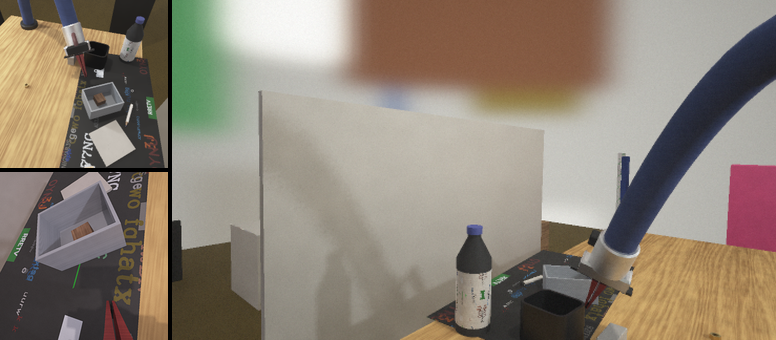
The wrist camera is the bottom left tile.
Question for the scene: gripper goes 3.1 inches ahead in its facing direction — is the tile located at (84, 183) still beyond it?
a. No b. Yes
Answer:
b
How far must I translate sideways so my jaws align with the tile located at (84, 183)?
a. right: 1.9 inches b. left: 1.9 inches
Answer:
b
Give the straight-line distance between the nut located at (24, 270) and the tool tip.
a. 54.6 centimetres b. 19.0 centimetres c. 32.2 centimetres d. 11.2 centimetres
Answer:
b
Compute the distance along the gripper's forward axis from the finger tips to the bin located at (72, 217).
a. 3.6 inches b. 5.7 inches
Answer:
a
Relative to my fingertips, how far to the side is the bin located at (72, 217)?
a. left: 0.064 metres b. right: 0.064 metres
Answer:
a
